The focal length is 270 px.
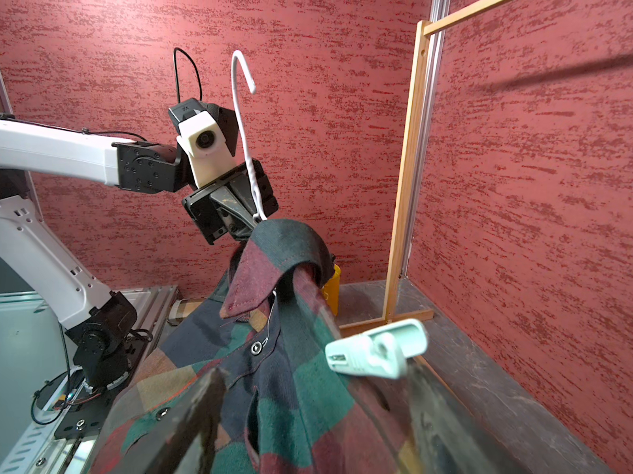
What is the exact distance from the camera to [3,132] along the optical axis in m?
0.319

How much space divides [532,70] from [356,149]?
406 mm

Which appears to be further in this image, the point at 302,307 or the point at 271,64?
the point at 271,64

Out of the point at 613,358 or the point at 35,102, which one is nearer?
the point at 613,358

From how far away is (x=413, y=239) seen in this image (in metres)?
0.887

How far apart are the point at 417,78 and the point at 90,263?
2.937 ft

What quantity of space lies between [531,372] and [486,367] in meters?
0.075

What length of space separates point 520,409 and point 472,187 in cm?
42.6

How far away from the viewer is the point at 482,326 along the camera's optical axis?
0.635 m

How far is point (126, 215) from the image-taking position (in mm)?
691

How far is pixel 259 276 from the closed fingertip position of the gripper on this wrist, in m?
0.100

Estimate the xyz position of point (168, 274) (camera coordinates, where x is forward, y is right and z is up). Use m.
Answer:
(0.770, -0.430, -0.102)

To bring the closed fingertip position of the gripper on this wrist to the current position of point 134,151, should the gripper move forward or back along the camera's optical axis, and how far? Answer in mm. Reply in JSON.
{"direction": "forward", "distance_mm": 237}

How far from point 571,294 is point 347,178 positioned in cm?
54.6

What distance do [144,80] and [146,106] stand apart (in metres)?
0.051

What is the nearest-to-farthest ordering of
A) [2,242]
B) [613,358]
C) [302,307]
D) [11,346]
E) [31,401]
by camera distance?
1. [302,307]
2. [2,242]
3. [613,358]
4. [31,401]
5. [11,346]

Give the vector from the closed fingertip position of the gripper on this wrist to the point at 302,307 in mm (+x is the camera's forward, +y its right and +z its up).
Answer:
(71, -8, 8)

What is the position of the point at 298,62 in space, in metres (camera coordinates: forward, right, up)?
(0.667, -0.045, 0.414)

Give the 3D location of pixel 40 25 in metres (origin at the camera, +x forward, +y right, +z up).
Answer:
(0.533, -0.569, 0.407)

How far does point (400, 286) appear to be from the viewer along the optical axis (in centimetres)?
83.5

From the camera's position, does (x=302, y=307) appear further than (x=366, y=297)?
No

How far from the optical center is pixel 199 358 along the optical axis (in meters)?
0.280

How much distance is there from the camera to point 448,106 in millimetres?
698

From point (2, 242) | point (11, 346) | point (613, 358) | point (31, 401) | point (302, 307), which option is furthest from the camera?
point (11, 346)

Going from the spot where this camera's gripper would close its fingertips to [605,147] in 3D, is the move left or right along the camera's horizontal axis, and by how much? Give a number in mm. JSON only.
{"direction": "right", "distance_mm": 426}

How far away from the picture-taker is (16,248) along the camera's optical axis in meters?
0.368

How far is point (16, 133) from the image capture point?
1.055 feet
